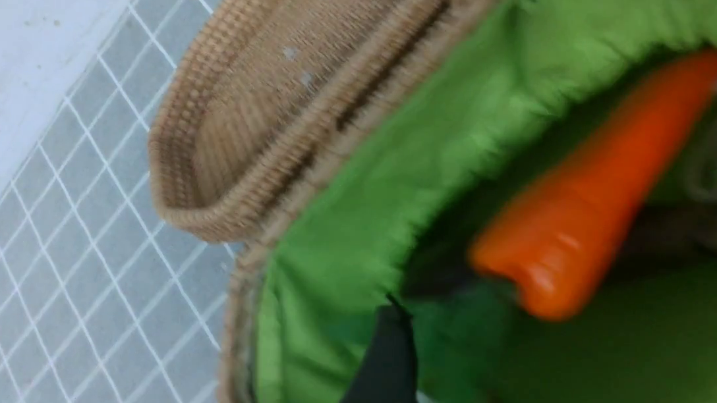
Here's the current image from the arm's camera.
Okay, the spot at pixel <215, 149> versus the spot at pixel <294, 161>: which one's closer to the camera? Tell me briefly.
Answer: The spot at pixel <294, 161>, I think.
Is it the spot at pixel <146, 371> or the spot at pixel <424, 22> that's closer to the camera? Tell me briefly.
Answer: The spot at pixel <424, 22> is in front.
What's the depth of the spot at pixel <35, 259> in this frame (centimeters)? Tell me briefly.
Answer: Its depth is about 51.1 centimetres.
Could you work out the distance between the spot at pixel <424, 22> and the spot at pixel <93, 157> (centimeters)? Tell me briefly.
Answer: Close to 34.8 centimetres.
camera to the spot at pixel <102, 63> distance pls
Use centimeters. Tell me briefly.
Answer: Around 49.3 centimetres.
